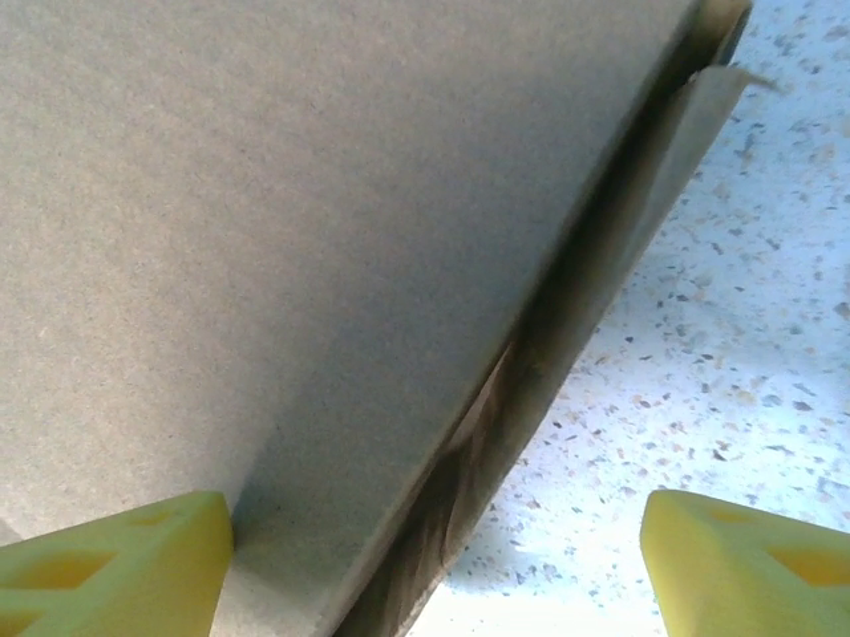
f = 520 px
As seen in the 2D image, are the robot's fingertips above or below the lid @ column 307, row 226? Below
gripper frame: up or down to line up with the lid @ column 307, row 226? up
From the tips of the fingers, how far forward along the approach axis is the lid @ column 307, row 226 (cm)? 2
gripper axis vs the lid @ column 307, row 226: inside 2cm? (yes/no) No
